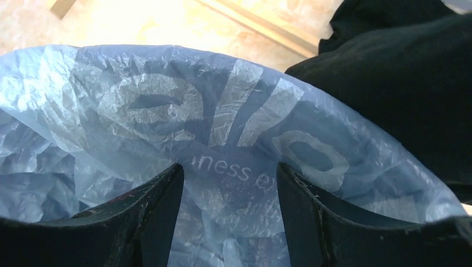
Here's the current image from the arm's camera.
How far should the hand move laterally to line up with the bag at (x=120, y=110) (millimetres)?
63 millimetres left, more or less.
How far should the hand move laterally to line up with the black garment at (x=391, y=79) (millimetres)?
74 millimetres right, more or less.
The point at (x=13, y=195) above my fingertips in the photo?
No.
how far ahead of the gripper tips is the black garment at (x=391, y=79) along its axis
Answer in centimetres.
0.8 centimetres more.
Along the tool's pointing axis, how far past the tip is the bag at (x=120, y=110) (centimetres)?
Still 2.0 centimetres.
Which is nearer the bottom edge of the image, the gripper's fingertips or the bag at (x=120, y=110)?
The gripper's fingertips are closer to the bottom edge than the bag at (x=120, y=110).
